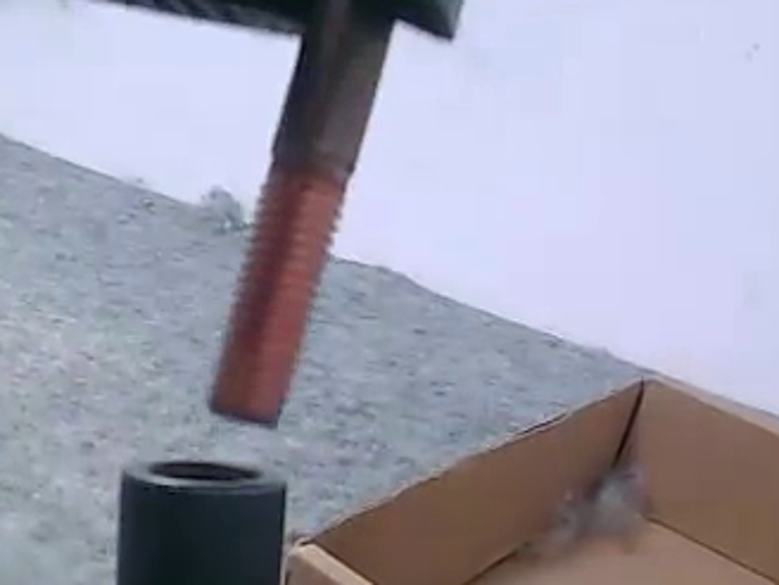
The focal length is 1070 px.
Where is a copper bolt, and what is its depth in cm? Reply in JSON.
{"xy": [343, 53], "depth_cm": 9.3}
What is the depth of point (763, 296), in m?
0.414
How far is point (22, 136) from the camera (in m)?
0.641
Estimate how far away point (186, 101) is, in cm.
55.8
